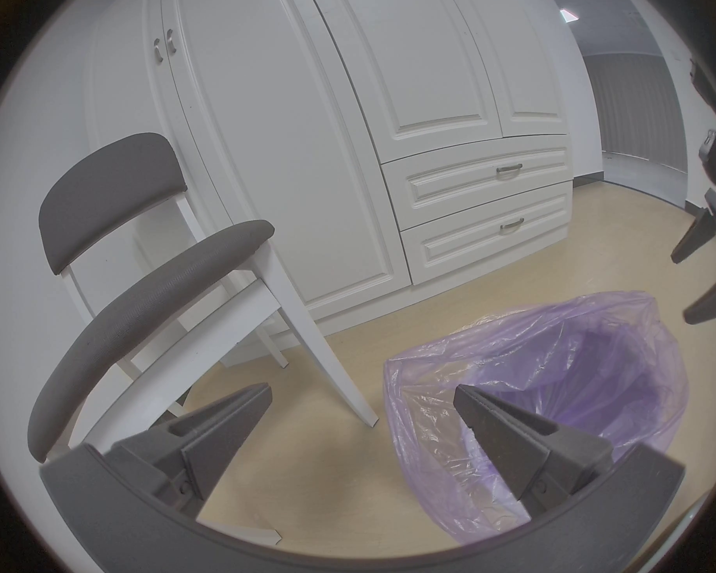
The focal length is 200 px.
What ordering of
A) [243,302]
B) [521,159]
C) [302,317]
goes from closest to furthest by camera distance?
[243,302] → [302,317] → [521,159]

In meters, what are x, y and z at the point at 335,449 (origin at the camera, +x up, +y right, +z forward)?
(-0.351, -0.050, 0.362)

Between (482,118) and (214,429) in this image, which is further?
(482,118)

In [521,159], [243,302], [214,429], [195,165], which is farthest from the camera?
[521,159]

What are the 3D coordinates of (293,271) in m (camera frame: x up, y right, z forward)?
(0.043, -0.180, 0.550)

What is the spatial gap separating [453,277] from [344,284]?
14.33 inches

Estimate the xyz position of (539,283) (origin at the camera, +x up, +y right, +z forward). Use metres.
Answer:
(0.012, 0.595, 0.522)

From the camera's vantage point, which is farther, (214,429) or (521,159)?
(521,159)

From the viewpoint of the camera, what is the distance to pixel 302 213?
48.0cm

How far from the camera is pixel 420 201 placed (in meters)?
0.501

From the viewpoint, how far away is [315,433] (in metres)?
0.406

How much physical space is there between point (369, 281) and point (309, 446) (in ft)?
1.516

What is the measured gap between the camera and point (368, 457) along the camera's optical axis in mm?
330

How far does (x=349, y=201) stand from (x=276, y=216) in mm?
187

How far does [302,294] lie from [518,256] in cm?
79.1

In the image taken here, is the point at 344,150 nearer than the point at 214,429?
No

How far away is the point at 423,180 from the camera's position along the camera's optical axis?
47.4 centimetres

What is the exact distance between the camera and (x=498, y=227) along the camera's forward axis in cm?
56.1

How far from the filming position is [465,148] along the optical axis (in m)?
0.436

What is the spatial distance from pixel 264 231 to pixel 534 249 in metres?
0.919

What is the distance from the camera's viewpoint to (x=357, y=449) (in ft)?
1.149

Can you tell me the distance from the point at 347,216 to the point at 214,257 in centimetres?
39.8

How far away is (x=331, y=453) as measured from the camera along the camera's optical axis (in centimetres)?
35.5
